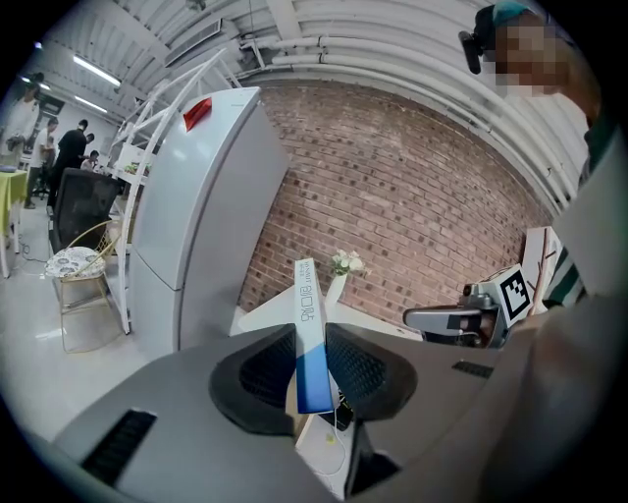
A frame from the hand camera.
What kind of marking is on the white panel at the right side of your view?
A black-and-white square fiducial marker
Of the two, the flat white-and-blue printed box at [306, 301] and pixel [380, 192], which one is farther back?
Pixel [380, 192].
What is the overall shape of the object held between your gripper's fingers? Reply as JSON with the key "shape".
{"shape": "long, narrow rectangular box"}
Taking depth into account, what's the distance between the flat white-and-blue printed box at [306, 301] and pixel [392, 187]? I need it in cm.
101.2 cm.
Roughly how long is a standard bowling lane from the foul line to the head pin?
It is about 18.3 metres, or 60 feet, long.
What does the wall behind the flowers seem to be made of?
Reddish-brown bricks
